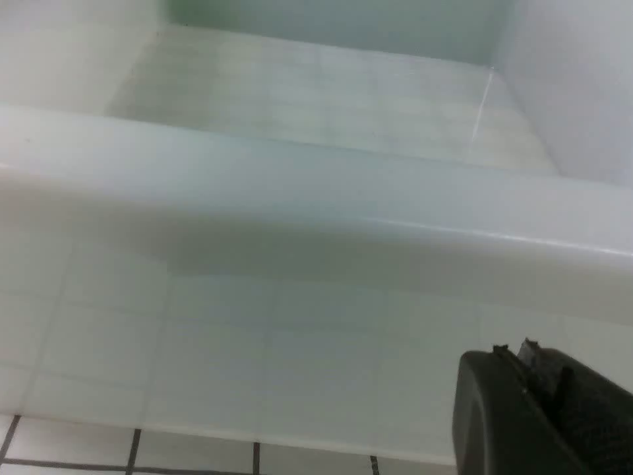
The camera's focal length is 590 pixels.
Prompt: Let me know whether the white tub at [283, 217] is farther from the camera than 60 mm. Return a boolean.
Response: True

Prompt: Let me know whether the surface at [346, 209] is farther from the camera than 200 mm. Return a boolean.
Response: False

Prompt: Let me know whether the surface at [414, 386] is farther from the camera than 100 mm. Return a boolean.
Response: True

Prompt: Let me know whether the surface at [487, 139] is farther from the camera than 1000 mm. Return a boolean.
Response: False

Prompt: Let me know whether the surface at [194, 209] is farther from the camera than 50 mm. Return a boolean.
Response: True

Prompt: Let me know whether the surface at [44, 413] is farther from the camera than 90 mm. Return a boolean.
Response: True

